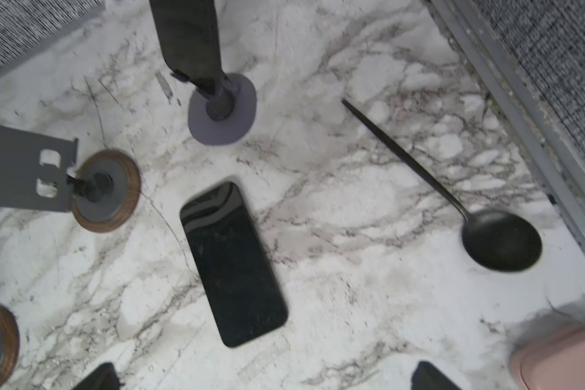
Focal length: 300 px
Query: How far laterally do the gripper fingers have to travel to be aligned with the phone at x=250, y=311?
Result: 1.0 centimeters to the left.
Query: In the approach direction, what's the distance between the fingertips and the phone at x=250, y=311?
Result: Around 15.7 centimeters.
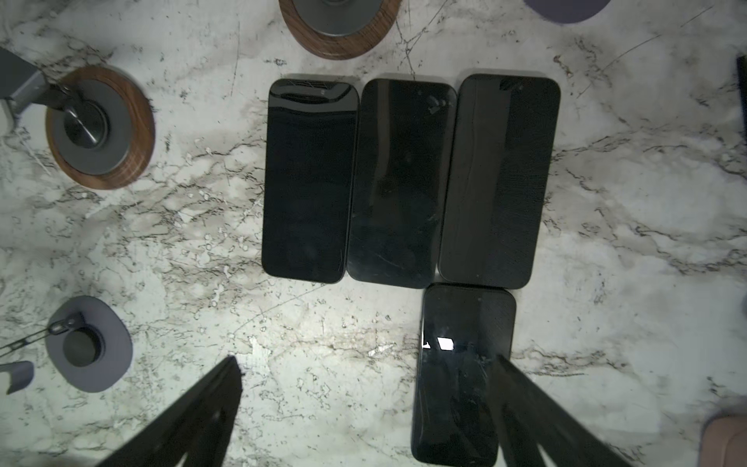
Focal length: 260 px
Query: How far laterally do the gripper fingers have to travel to be aligned with the black phone at x=312, y=109?
Result: 3.6 centimeters to the left.
Query: In the approach direction, what's the distance between the fingertips and the black phone at x=312, y=109?
Result: Around 15.5 centimeters.
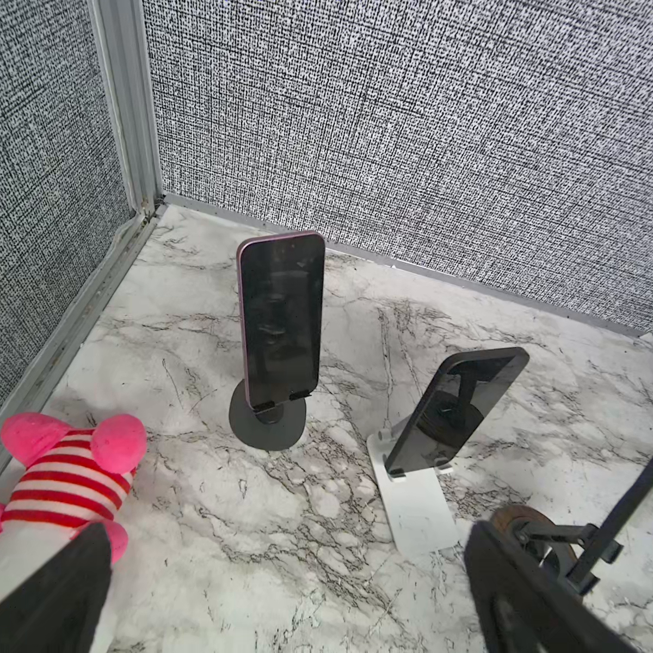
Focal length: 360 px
Query: How far laterally do the gripper fingers have to travel to be aligned with the pink-and-white plush toy?
Result: 15.3 centimeters to the left.
Query: In the approach direction, what's the distance between the fingertips and the black phone at x=279, y=262?
Result: Around 20.7 centimeters.
